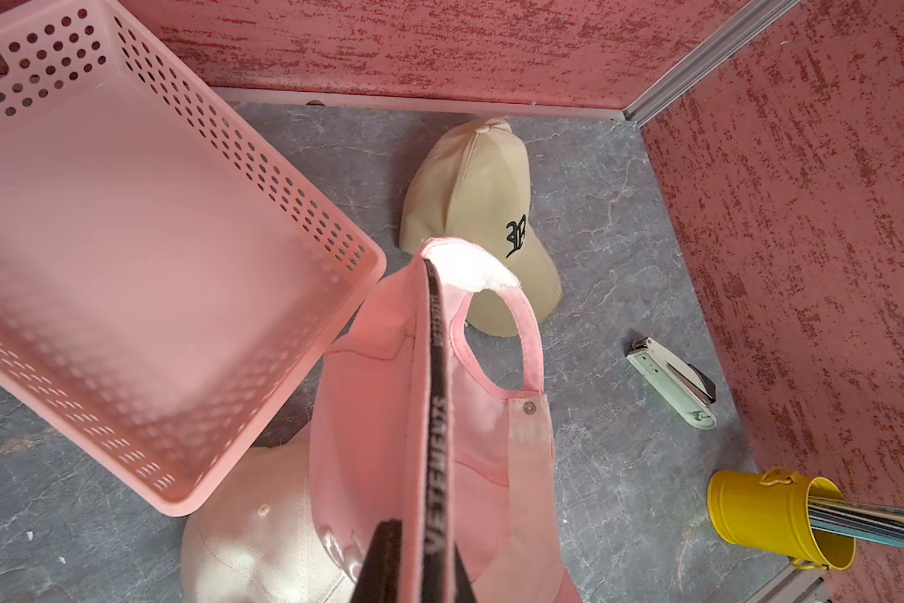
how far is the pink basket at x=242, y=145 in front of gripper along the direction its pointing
Around 0.338 metres

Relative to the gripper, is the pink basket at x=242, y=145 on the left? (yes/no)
Yes

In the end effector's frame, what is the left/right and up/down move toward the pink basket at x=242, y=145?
0.158 metres to the left, 0.049 metres up

